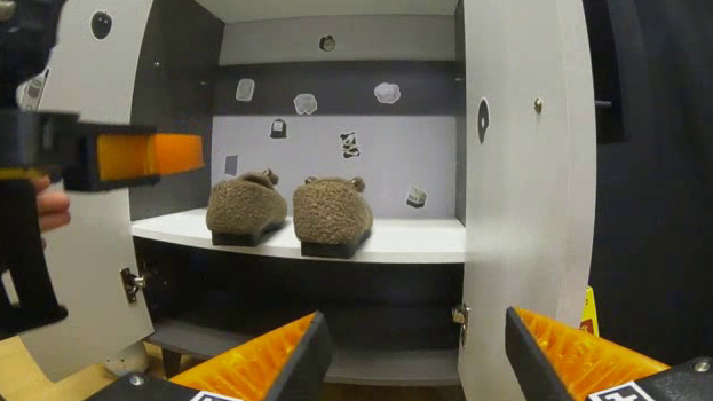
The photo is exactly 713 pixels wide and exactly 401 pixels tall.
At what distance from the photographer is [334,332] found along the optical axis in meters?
0.58

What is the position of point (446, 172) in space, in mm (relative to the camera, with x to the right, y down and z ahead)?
(178, -61, 705)

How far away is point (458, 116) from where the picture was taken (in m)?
0.66

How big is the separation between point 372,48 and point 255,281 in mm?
607

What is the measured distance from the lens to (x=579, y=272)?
14.9 centimetres

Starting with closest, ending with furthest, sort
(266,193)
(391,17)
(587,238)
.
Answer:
(587,238) → (266,193) → (391,17)

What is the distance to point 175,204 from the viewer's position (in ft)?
2.03

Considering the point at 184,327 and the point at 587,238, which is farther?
the point at 184,327

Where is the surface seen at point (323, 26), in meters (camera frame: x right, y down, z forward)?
(-0.080, -0.403, 0.681)

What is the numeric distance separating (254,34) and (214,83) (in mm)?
147

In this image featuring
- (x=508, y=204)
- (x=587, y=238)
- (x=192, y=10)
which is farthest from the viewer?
(x=192, y=10)

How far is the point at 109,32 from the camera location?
0.36 m

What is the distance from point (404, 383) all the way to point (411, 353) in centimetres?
7.7

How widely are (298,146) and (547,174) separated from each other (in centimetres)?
60.9

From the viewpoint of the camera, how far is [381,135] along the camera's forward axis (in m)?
0.71

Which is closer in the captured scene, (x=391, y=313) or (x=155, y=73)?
(x=155, y=73)

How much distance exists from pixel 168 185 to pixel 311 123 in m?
0.32

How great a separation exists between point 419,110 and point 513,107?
486 mm

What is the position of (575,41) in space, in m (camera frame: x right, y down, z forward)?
(0.103, -0.083, 0.136)

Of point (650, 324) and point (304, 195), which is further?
point (650, 324)

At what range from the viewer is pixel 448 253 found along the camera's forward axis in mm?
419

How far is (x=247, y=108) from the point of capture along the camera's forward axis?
28.56 inches

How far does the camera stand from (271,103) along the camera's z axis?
2.359ft
